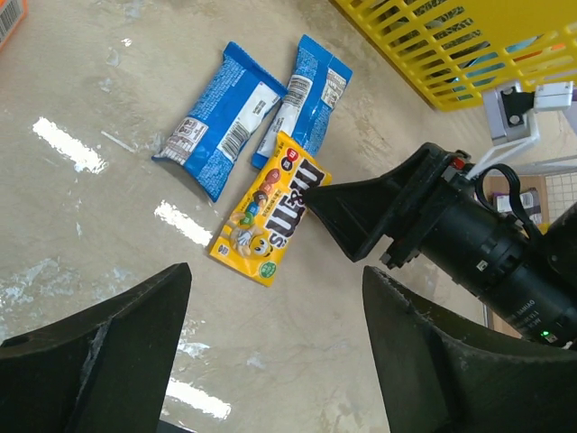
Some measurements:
### Where does the small blue packet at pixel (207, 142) lie, in centimetres, relative to the point between the gripper's closed fingertips? Use camera axes x forward, y right, z up.
(12.3, -5.9, 8.4)

